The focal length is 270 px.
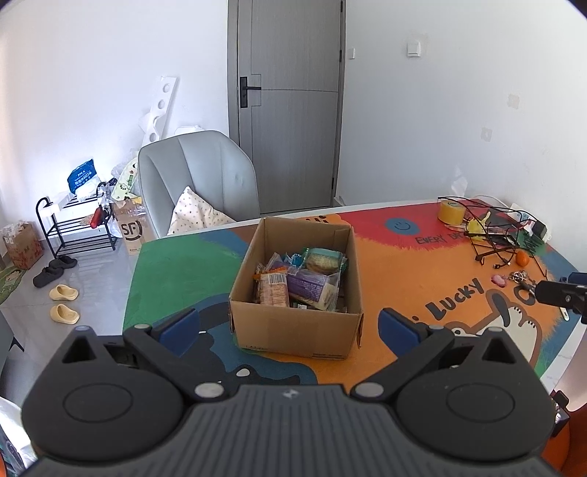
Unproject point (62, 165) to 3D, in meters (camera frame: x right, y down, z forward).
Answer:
(-1.744, -0.617, 1.480)

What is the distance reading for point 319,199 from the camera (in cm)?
236.8

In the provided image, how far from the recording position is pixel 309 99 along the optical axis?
1852 millimetres

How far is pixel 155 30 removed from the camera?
123.4 centimetres

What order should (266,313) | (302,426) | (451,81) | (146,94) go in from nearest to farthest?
1. (302,426)
2. (266,313)
3. (451,81)
4. (146,94)

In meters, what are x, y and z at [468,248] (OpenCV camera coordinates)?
(0.450, 0.008, 0.581)

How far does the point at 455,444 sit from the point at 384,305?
422 mm

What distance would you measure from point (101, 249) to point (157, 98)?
124.0 cm

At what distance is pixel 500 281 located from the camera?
46.8cm

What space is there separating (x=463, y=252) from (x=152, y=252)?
28.65 inches

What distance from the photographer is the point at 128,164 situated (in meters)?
1.406

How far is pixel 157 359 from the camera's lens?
7.0 cm

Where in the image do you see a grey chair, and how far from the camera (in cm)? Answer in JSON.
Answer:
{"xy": [198, 184], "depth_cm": 98.3}

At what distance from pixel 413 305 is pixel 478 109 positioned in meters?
0.952

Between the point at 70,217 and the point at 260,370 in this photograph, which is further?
the point at 70,217

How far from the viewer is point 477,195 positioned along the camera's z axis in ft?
3.102

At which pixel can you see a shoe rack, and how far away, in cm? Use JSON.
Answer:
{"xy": [77, 224], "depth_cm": 170.0}

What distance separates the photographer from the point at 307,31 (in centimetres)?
154.0

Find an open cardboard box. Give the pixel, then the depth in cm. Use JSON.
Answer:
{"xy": [297, 330], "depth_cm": 30.9}

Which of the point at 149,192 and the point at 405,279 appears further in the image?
the point at 149,192
